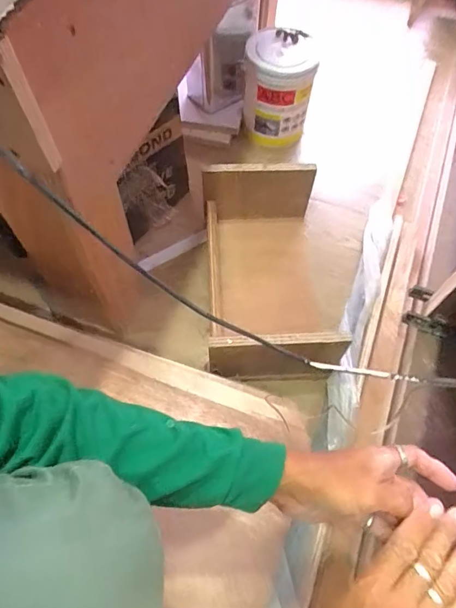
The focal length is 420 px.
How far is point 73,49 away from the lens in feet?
1.290

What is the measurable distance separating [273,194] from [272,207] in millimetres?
41

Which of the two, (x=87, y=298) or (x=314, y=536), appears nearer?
(x=314, y=536)

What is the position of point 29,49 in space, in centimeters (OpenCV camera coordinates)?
(-17.6, -22.5, 37.5)

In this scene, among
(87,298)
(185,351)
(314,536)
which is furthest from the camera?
(185,351)

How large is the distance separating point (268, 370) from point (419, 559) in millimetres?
466

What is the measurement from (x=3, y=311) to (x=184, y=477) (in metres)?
0.506

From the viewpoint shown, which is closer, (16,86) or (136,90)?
(16,86)

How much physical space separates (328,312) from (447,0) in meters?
1.246

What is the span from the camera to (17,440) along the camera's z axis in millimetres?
299

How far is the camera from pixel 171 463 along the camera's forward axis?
1.097 ft

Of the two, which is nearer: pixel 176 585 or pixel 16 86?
pixel 16 86

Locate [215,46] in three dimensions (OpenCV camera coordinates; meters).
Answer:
(-0.031, -0.632, 1.041)

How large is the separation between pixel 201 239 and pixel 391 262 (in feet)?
1.423

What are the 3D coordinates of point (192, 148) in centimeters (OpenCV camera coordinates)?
(-9.9, -43.9, 119.5)

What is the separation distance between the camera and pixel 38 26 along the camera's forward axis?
36.0 cm

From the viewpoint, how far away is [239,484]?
0.344 metres

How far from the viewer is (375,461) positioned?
361 millimetres

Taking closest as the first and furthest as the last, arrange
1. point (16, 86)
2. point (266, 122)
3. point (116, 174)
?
point (16, 86) < point (116, 174) < point (266, 122)

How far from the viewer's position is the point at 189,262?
97.7 centimetres

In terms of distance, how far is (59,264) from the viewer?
0.677 metres

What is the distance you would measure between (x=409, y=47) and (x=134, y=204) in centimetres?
128.7

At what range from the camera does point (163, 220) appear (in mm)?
1003
